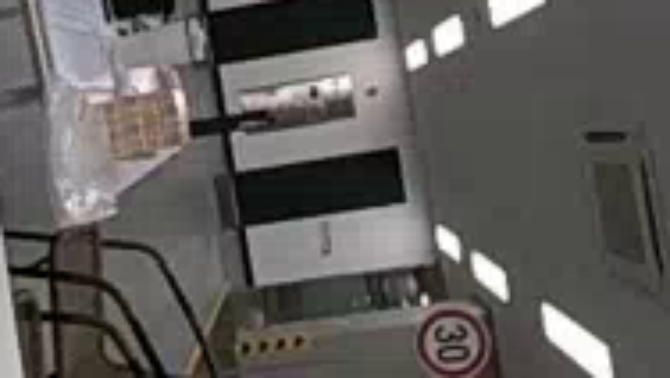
Question: how far away is pixel (290, 183) from the camera in this shot
Answer: 10.18 meters

Question: how far away is pixel (361, 358) from the camera in this shot
Answer: 7.94 meters

Question: how far away is pixel (657, 254) from the camera in this shot
Answer: 4.07 meters

Question: how far away is pixel (493, 23) from the camera in this shot
Answer: 6.01 meters

Question: how far away is pixel (557, 205) from the camera in this shot
Answer: 5.47 meters

Question: how far away is pixel (632, 197) from the camera in this shot
Answer: 4.21 meters

Question: Find the distance between pixel (108, 197) and the camera.
Answer: 1.27 meters

